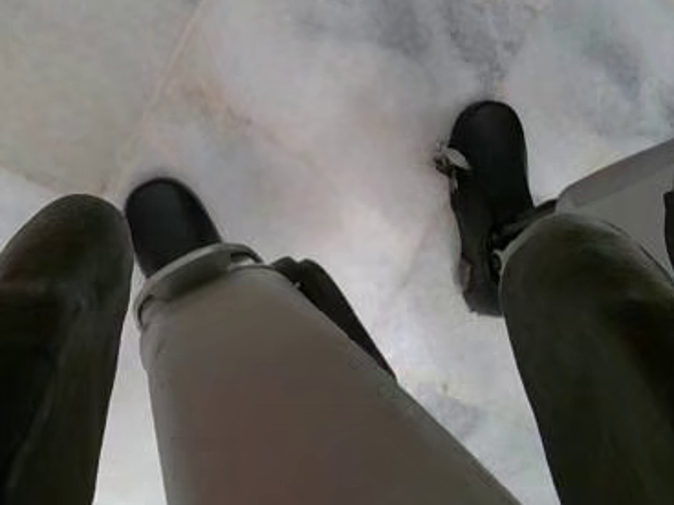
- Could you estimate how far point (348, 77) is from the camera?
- 64.5 centimeters.
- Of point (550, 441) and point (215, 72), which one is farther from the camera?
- Point (215, 72).
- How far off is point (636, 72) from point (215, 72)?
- 39.6 centimeters.
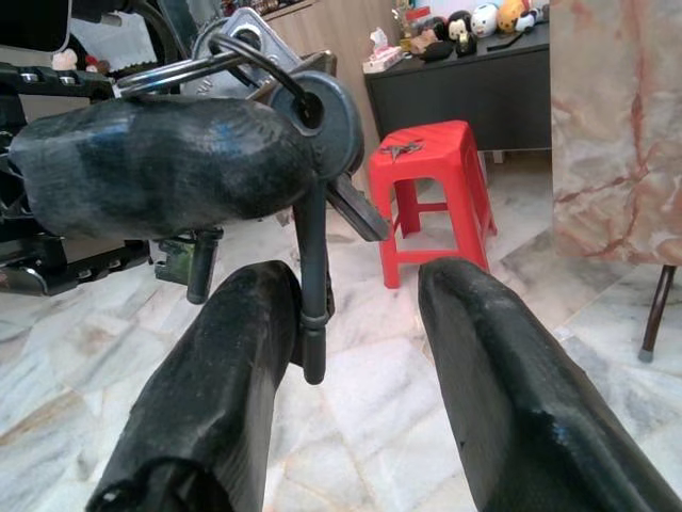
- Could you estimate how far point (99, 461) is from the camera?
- 121.1 centimeters.
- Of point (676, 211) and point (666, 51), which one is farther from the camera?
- Point (676, 211).
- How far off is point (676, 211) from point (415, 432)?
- 70.7 centimeters.
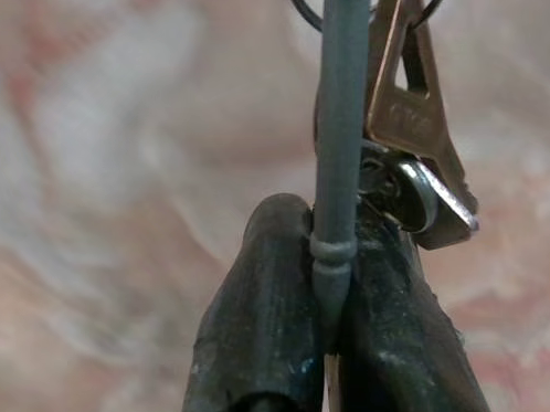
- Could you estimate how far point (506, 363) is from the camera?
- 35.0 centimeters.
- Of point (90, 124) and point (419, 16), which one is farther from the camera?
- Point (90, 124).
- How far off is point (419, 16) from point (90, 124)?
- 11.6 centimeters.
